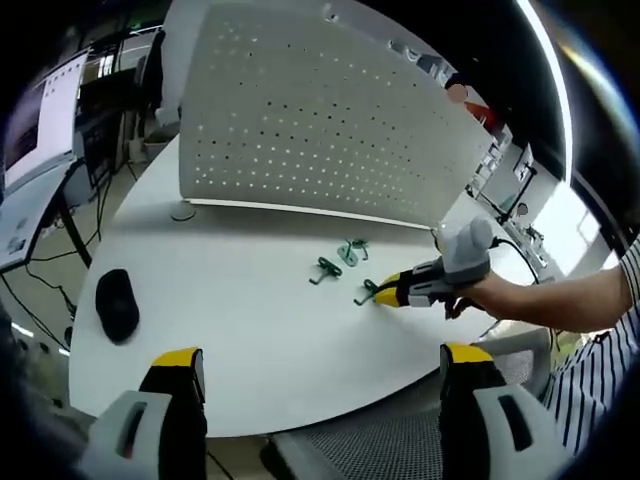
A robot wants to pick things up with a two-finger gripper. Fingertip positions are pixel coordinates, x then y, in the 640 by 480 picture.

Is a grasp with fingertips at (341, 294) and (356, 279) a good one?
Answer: No

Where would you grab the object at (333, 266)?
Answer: [[312, 260], [343, 280]]

